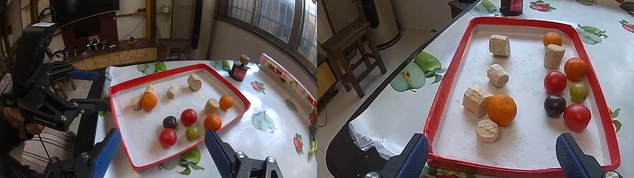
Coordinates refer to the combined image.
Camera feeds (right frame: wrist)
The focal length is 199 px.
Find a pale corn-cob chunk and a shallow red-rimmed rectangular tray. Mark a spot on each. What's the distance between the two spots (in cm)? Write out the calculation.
Pale corn-cob chunk: at (476, 102), depth: about 22.9 cm
Shallow red-rimmed rectangular tray: at (450, 77), depth: about 27.0 cm
Offset in the image plane: about 4.8 cm
Depth offset = 27.0 - 22.9 = 4.1 cm
Straight-line distance = sqrt(offset in the image plane^2 + depth offset^2) = sqrt(4.8^2 + 4.1^2) = 6.3 cm
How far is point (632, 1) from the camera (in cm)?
58.5
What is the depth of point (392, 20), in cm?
181.0
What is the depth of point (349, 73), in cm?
115.9
